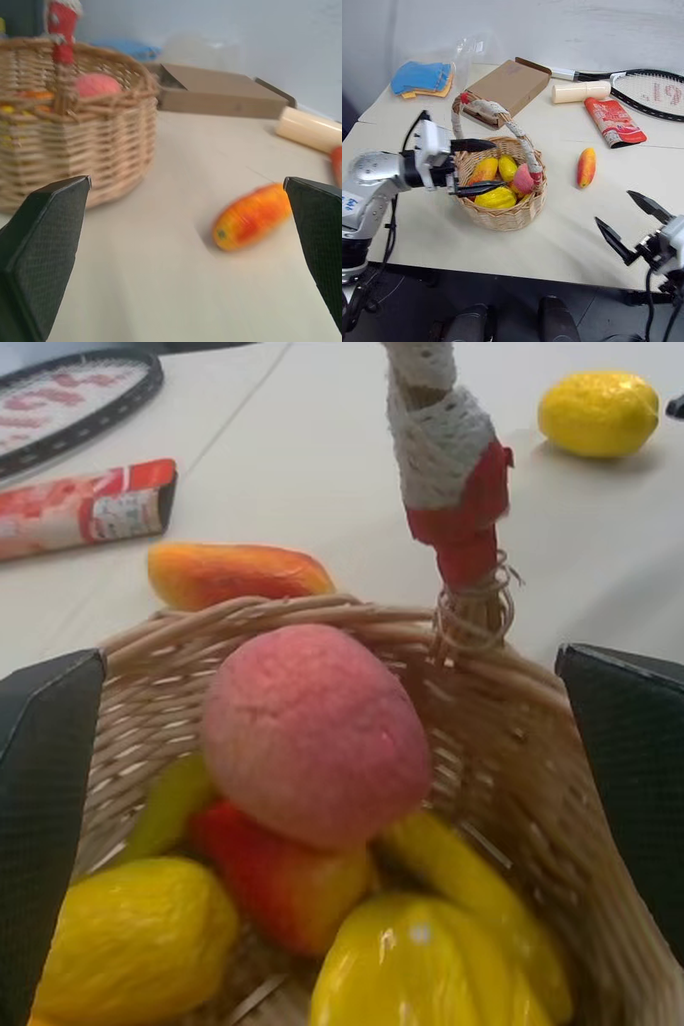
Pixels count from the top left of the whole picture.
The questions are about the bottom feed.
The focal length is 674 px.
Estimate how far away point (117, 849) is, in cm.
21.1
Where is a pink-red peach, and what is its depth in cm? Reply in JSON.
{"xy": [311, 734], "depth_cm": 15.9}
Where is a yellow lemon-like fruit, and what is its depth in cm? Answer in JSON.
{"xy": [598, 414], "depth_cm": 37.7}
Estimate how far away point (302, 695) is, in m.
0.16
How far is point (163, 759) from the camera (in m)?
0.22
